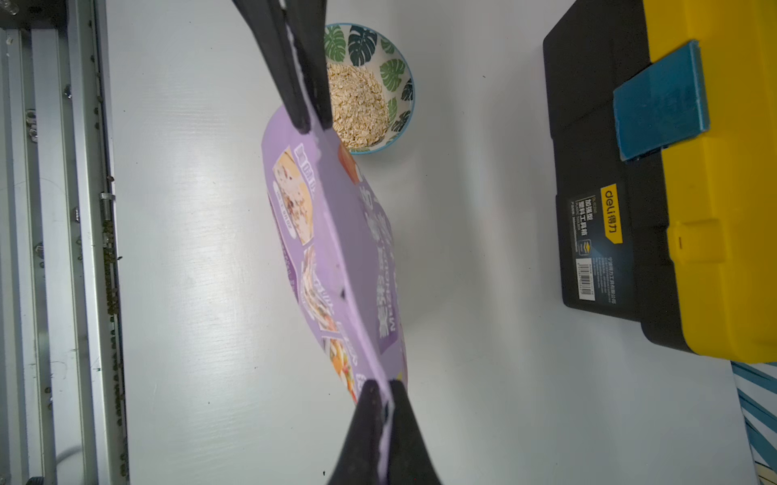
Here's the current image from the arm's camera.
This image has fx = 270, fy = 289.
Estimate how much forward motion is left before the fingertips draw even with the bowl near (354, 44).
0.269 m.
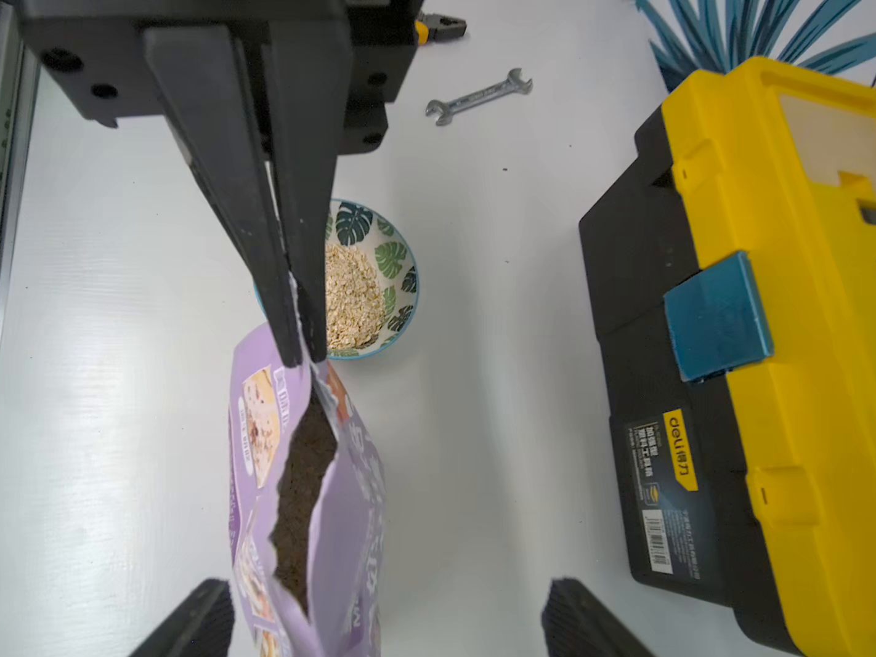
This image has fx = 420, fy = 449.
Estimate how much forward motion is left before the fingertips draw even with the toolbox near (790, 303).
0.167 m.
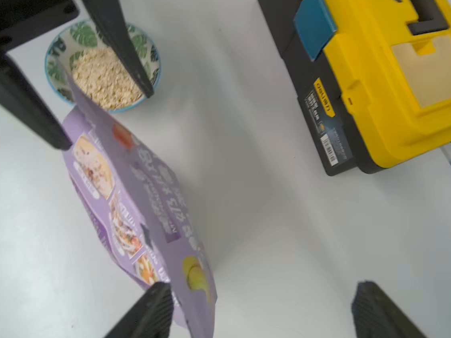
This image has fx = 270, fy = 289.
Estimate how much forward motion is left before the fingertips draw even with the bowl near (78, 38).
0.293 m.
